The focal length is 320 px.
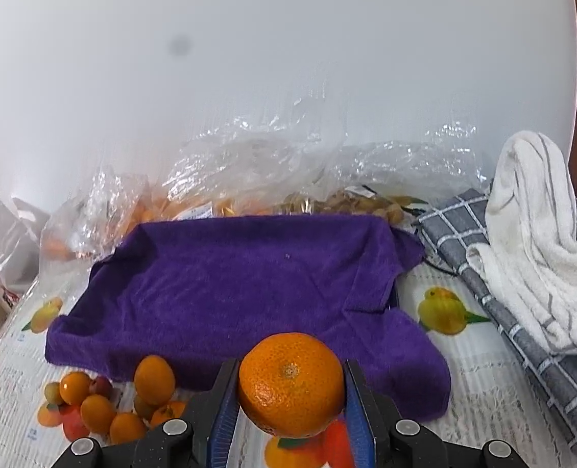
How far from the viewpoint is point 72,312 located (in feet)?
0.894

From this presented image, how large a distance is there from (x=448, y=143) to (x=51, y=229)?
564 mm

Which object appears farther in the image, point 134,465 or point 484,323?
point 484,323

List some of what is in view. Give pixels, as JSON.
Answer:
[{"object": "lace desk cover", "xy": [464, 431]}]

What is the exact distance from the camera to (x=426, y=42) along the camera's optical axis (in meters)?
0.353

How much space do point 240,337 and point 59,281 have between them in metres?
0.337

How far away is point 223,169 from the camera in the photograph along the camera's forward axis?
1.377 ft

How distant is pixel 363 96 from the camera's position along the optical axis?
411mm

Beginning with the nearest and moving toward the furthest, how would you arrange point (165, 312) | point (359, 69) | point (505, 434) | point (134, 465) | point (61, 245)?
point (134, 465) < point (505, 434) < point (165, 312) < point (359, 69) < point (61, 245)

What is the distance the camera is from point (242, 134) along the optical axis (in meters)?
0.412

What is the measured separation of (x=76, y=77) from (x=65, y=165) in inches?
7.27

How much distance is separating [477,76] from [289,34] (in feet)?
0.902

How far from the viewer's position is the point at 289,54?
38.9 cm

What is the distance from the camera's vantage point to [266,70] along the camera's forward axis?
1.322 ft

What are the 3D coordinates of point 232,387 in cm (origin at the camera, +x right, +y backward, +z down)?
(-1.8, -9.1, 4.8)

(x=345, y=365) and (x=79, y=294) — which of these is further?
(x=79, y=294)

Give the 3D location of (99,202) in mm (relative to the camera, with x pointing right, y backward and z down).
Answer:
(-284, -416, -59)

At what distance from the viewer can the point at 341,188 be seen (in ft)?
1.228
